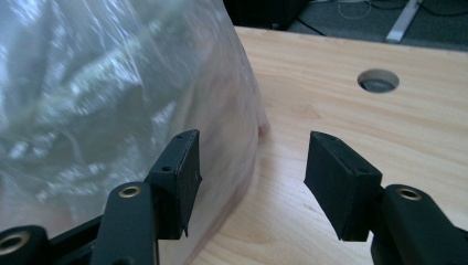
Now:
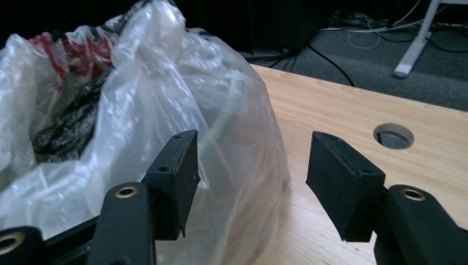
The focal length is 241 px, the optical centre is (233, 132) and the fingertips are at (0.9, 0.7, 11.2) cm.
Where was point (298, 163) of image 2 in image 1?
[279, 115]
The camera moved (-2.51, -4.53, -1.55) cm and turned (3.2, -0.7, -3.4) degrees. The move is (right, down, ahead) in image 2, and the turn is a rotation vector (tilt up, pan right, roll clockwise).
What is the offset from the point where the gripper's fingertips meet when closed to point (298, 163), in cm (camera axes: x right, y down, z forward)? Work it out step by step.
Match in image 1: (279, 115)
Lens distortion: small
With the camera's turn undone = (279, 115) rotated by (-3.2, 0.7, 3.4) degrees = (282, 131)
Disparity in y = 131 - 163 = -32 px
Pixels from centre = 131 - 132 = -1 px
Depth = (focal length · move down - pixels from centre · move ahead) / disparity = (241 · (-4.53) - (-1) · (-1.55)) / (-32) = (-1091.73 - 1.55) / (-32) = -1093.28 / (-32) = 34.2 cm
Right of the camera = (x - centre x) · depth / focal length = (298 - 233) · 34.2 / 241 = 9.2 cm
Down from the camera = (y - centre y) · depth / focal length = (163 - 132) · 34.2 / 241 = 4.4 cm
From the fingertips = (right, down, depth) - fingertips = (9.2, 4.4, 34.2) - (0.9, 0.7, 11.2) = (8.3, 3.7, 23.0) cm
Between the fingers? no
